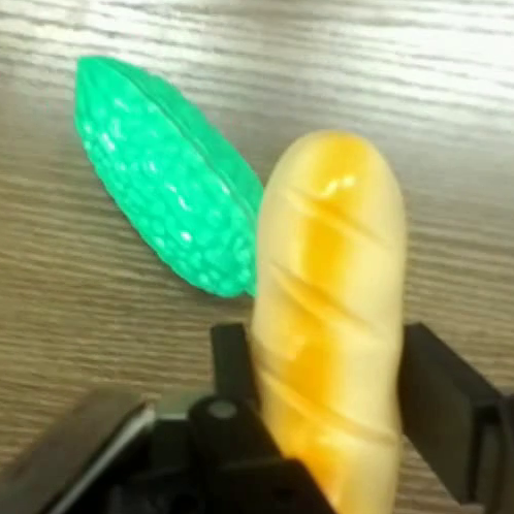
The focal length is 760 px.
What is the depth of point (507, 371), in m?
0.273
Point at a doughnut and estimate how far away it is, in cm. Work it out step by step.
Location: (330, 334)
Opposite edges: (250, 331), (402, 336)
Span in pixels = √((402 - 250)² + (336 - 331)²) = 152 px
Real span ≈ 3.1 cm
Distance = focal length · real span / span in pixels = 760 · 3.1 / 152 = 15.5 cm
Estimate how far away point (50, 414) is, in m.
0.284
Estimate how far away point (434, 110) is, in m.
0.271
